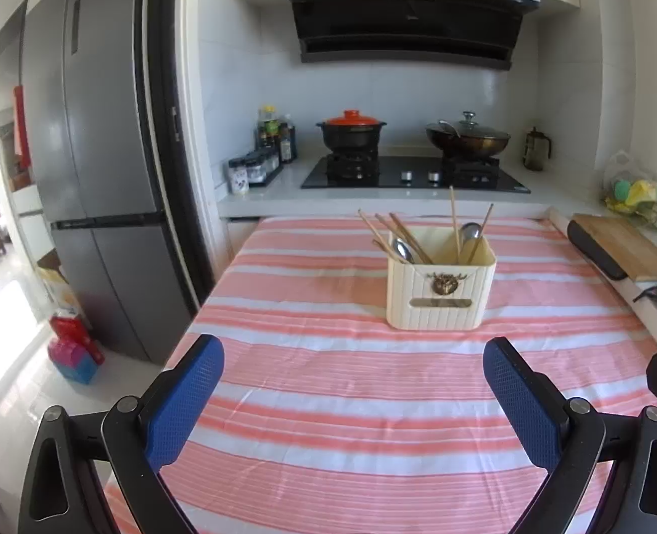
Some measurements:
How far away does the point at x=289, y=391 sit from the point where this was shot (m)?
0.400 m
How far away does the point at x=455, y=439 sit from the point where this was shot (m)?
0.311 m
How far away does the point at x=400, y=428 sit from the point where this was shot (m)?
0.338 m
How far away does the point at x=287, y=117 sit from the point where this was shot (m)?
1.245 m
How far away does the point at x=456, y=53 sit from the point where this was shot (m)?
0.965 m
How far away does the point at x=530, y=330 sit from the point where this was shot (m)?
0.438 m
